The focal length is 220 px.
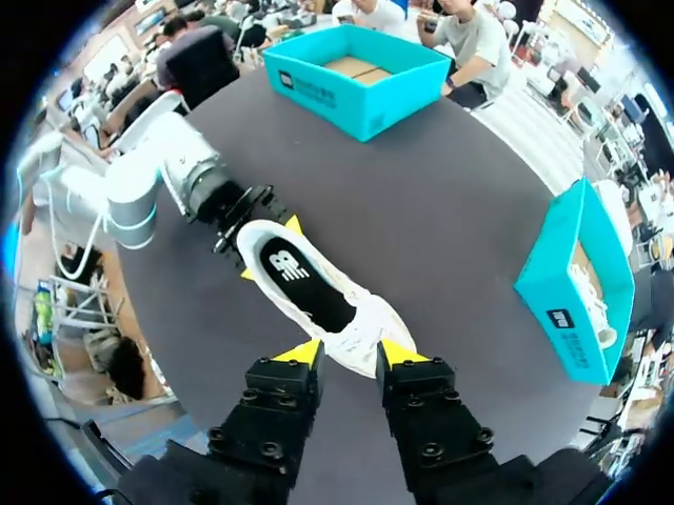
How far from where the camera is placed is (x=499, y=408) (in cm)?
28.2

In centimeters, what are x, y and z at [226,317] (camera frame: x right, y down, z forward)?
(-21.2, 9.9, 32.6)

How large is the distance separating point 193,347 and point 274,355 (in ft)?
0.561

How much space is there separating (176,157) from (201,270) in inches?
8.30

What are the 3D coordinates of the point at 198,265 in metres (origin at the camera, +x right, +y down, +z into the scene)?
(-0.290, 0.013, 0.348)

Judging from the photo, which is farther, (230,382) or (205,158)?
(230,382)

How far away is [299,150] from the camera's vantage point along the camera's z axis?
1.335ft

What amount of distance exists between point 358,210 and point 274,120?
1.068 feet

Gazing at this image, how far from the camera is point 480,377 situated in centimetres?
30.2

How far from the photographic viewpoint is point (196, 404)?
279mm

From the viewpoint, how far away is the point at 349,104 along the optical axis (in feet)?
1.102

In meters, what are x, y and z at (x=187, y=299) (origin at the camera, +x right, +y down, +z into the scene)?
(-0.309, 0.077, 0.332)

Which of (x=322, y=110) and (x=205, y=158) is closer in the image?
(x=205, y=158)

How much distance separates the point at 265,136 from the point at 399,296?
0.440 m

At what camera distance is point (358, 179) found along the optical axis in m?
0.388

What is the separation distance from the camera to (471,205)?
378mm

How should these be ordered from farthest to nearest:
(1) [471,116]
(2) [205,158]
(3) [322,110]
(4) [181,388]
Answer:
(1) [471,116] > (3) [322,110] > (4) [181,388] > (2) [205,158]

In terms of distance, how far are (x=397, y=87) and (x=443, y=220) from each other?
0.879ft

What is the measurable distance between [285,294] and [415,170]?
1.057 feet

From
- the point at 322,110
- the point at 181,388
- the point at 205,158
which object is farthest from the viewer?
the point at 322,110

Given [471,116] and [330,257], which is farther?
[471,116]

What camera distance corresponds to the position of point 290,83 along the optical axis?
392 millimetres

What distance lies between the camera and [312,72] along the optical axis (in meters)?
0.312
